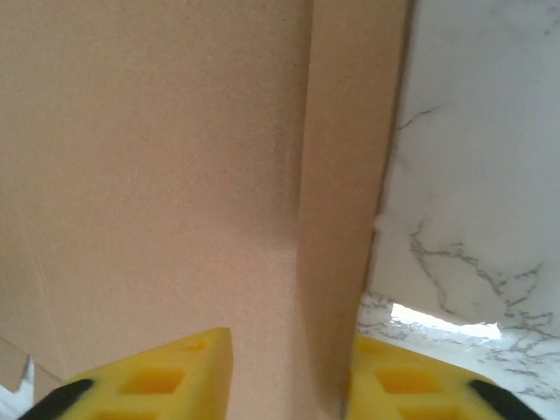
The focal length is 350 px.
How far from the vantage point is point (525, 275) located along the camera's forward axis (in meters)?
0.083

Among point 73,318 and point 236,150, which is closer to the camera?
point 236,150

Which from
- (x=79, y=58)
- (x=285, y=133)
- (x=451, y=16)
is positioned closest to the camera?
(x=451, y=16)

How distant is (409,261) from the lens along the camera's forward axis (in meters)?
0.095

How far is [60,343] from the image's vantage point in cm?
21.7

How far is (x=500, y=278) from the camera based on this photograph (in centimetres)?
8.6

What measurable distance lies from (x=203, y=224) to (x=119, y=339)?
103 millimetres

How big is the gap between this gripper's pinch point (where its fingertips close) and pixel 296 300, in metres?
0.022

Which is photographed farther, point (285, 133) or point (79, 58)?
point (79, 58)

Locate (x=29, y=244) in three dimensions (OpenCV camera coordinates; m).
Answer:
(-0.142, 0.018, 0.193)

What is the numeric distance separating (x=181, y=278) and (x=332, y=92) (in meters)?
0.094

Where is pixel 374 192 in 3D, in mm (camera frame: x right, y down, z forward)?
(25, -6, 92)

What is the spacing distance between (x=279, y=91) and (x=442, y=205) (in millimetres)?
52

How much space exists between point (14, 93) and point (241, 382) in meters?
0.165

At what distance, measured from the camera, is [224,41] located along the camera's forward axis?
97 millimetres

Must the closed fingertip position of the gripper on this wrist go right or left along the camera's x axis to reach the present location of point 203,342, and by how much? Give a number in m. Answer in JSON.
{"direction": "left", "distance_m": 0.019}

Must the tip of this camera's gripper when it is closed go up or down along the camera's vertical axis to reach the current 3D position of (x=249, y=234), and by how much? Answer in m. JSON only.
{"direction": "up", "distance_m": 0.029}

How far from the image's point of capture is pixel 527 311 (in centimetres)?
8.6

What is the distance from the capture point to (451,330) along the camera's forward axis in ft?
0.317

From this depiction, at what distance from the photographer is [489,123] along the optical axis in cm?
7.6

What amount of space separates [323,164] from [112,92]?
8.5cm

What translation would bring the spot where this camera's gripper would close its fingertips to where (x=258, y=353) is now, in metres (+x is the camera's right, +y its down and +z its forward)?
(-0.009, 0.018, 0.038)

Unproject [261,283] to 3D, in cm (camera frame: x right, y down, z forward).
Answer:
(-0.6, 2.4, 11.9)

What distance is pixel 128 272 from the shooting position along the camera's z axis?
156 mm

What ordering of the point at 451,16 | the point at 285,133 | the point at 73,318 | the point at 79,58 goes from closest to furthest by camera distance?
the point at 451,16 < the point at 285,133 < the point at 79,58 < the point at 73,318

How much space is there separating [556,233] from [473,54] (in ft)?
0.145

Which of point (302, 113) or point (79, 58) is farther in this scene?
point (79, 58)
